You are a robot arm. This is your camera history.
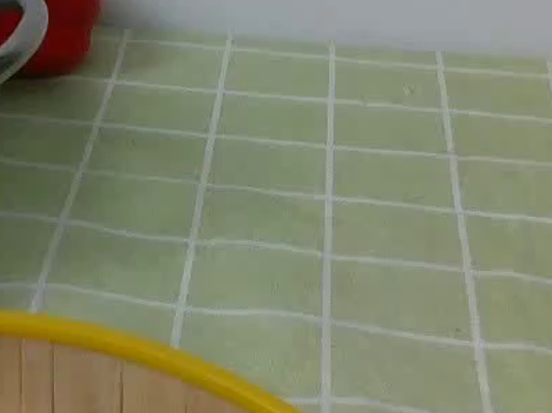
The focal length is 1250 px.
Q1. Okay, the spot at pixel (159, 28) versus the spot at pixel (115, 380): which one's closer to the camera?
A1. the spot at pixel (115, 380)

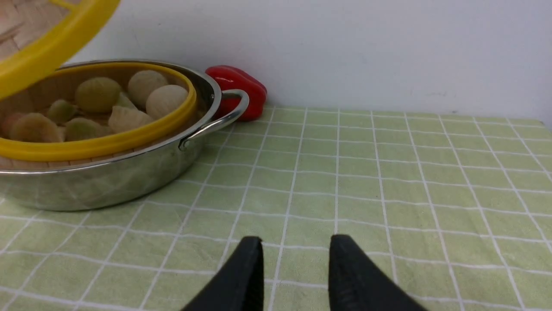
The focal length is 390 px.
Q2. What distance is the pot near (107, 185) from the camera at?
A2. 36.2 cm

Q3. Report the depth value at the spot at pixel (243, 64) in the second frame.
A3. 56.2 cm

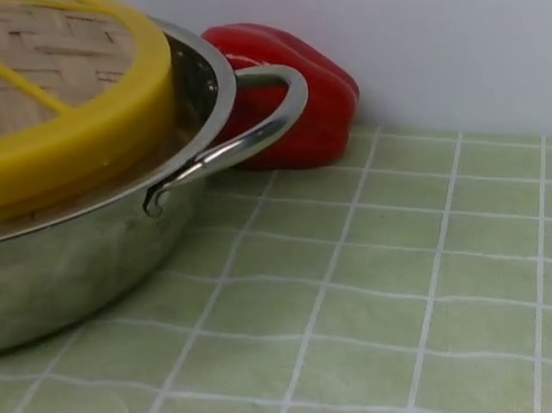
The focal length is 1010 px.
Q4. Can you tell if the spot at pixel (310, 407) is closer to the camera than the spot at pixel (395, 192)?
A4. yes

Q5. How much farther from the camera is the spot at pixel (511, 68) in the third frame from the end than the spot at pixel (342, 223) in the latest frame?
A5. 8.6 cm

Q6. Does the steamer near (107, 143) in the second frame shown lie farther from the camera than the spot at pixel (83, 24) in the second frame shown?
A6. yes

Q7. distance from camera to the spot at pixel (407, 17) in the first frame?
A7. 58.9 cm

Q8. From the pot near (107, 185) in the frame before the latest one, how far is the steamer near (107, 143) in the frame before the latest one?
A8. 4.1 cm

